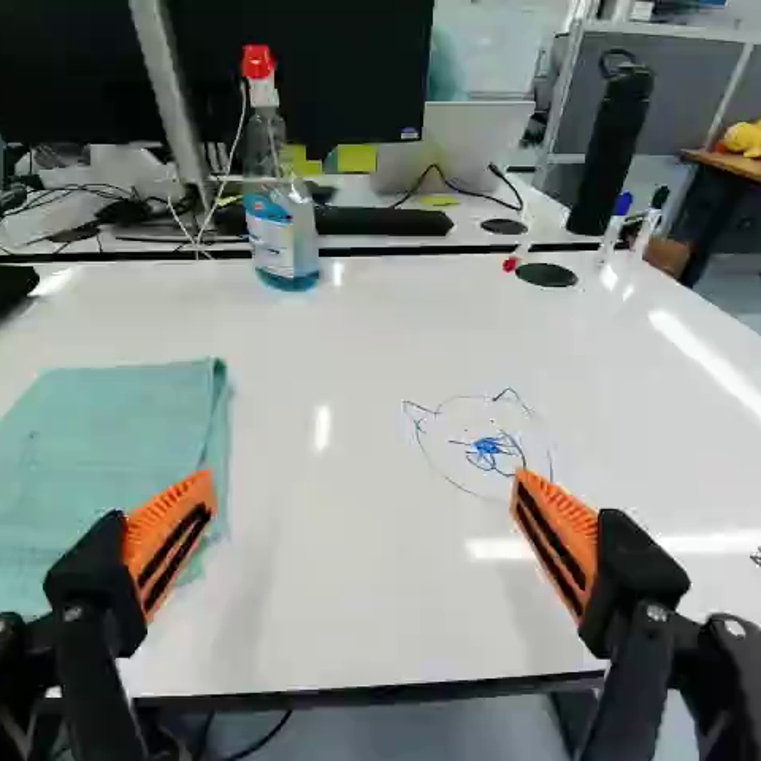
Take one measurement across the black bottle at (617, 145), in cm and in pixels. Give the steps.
Real span ≈ 7.2 cm
Endpoints: (590, 140), (635, 149)
Apparent span = √((635 - 590)² + (149 - 140)²) = 46 px
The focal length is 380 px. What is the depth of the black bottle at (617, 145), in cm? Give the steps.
Depth = focal length × real span / apparent span = 380 × 7.2 / 46 = 59.5 cm
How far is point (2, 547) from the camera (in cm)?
22.9
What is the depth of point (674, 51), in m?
2.360
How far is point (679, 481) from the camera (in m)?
0.288
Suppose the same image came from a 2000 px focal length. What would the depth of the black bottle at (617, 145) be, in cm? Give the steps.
Depth = focal length × real span / apparent span = 2000 × 7.2 / 46 = 313.0 cm
